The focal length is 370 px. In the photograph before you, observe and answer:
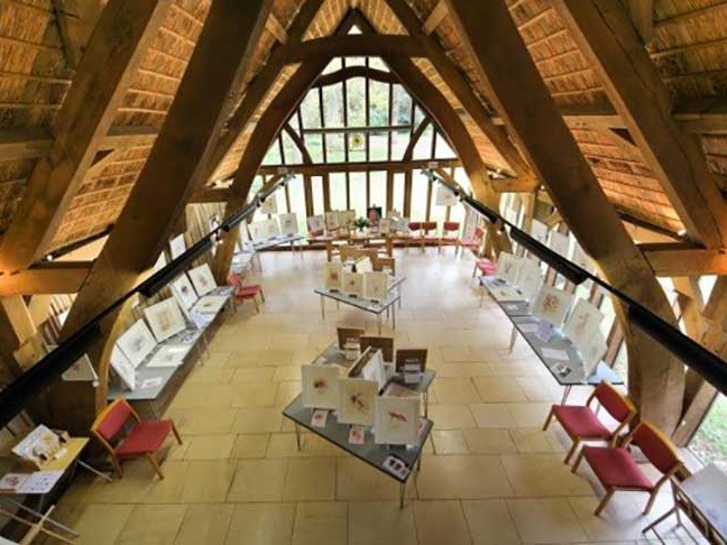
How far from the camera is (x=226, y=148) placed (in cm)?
604

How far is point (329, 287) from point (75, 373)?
3994 mm

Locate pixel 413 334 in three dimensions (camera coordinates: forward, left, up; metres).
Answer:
(6.73, -0.89, -1.12)

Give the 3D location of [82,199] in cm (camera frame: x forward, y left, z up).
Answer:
(482, 373, 97)

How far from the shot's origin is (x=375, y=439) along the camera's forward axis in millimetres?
3574

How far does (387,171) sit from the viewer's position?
11023 millimetres

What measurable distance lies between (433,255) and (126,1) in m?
8.99

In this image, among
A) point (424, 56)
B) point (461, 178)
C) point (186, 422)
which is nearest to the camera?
point (186, 422)

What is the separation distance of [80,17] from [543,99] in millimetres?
3615

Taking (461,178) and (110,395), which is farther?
(461,178)

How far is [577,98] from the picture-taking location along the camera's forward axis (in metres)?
4.73

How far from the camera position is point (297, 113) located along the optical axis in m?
10.1

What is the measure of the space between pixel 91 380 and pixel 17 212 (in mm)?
1698

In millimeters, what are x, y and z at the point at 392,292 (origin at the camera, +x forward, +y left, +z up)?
(6736, -505, -354)

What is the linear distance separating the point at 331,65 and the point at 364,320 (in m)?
6.66

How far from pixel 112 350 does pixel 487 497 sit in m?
4.34

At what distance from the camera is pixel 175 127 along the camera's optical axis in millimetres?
2787

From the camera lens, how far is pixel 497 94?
2754 mm

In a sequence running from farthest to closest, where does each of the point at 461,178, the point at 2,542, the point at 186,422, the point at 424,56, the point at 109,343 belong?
the point at 461,178 → the point at 424,56 → the point at 186,422 → the point at 109,343 → the point at 2,542

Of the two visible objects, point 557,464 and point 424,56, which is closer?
point 557,464

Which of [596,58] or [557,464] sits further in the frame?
[557,464]

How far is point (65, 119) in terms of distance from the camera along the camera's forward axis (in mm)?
2839

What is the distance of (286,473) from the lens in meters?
4.11
